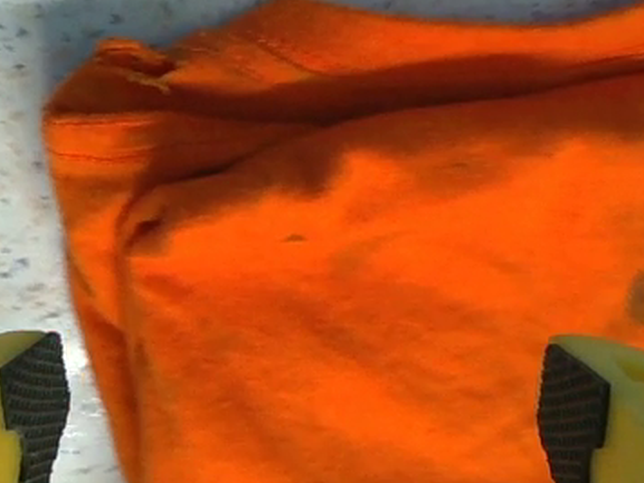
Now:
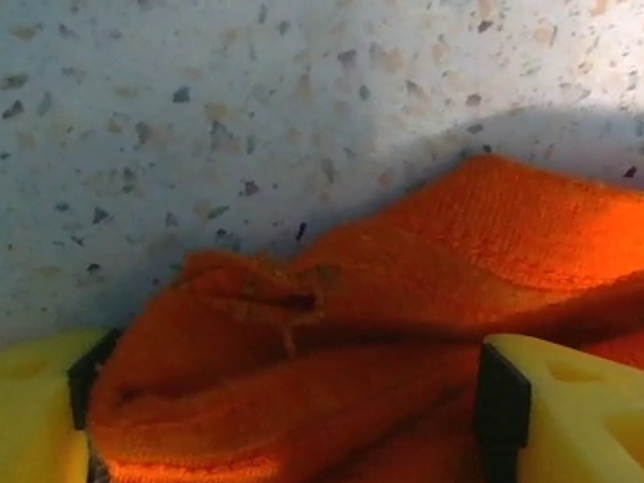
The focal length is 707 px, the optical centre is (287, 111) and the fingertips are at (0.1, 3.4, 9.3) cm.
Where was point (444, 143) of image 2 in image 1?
out of view
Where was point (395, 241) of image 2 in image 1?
[223, 38]
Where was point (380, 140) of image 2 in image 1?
out of view
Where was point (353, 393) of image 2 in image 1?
[204, 135]
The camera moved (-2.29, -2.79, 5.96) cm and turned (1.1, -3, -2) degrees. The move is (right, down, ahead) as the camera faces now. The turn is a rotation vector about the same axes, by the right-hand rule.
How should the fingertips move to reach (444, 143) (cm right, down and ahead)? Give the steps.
In image 1: out of view, so can't triangulate
Depth by eye ≈ 10.0 cm
Right of the camera = (x - centre x) * depth / focal length = (444 - 287) * 10.0 / 707 = 2.2 cm
Down from the camera = (y - centre y) * depth / focal length = (143 - 111) * 10.0 / 707 = 0.5 cm
From the fingertips = (right, down, depth) - fingertips = (2.2, 0.5, 10.0) - (0.1, 3.4, 9.3) = (2.1, -2.9, 0.7) cm
Between the fingers? no
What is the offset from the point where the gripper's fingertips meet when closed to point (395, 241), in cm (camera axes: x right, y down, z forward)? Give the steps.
In image 1: (223, 38)
Lens distortion: small
With the camera's turn undone = (223, 38) rotated by (-1.1, 3, 2) degrees = (263, 50)
Shift in y = 50 - 241 = -191 px
Pixels from centre = 50 - 111 = -61 px
Depth = (focal length * move down - pixels from centre * move ahead) / shift = (707 * (-2.79) - (-61) * 5.96) / (-191) = (-1972.53 - (-363.56)) / (-191) = -1608.97 / (-191) = 8.4 cm
Right of the camera = (x - centre x) * depth / focal length = (395 - 287) * 8.4 / 707 = 1.3 cm
Down from the camera = (y - centre y) * depth / focal length = (241 - 111) * 8.4 / 707 = 1.5 cm
From the fingertips = (right, down, depth) - fingertips = (1.3, 1.5, 8.4) - (0.1, 3.4, 9.3) = (1.2, -1.9, -0.9) cm
Between the fingers? no
